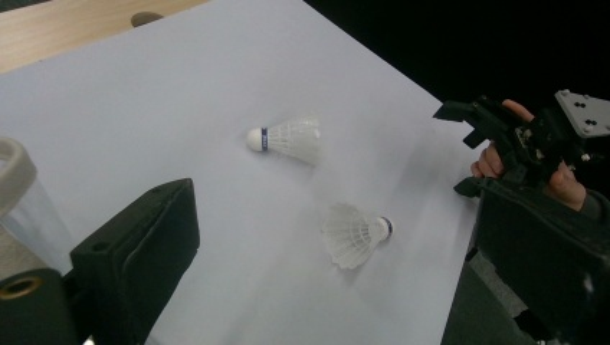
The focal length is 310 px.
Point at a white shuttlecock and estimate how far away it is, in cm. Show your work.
Pixel: (354, 230)
Edge pixels: (343, 268), (363, 213)
Apparent size = sqrt((363 - 343)^2 + (268 - 213)^2) = 59 px
Real size: about 6.3 cm
Distance from the camera = focal length * real size / apparent size = 310 * 6.3 / 59 = 33.1 cm
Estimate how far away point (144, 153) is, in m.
0.31
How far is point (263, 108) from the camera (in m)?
0.39
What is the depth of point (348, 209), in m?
0.33
